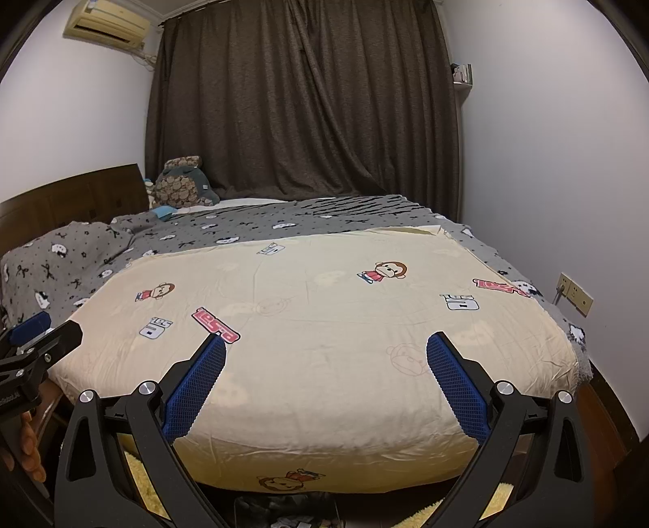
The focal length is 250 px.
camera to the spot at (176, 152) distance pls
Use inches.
About 64.8 inches.

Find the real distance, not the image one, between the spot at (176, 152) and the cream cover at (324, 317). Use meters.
It's about 2.012 meters.

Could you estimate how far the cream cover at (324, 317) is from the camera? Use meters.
Maybe 0.430 meters.

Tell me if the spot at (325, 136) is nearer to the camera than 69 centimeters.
no

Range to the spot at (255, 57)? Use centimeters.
About 133.8 centimeters from the camera.

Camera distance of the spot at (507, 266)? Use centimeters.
52.9 centimeters from the camera.

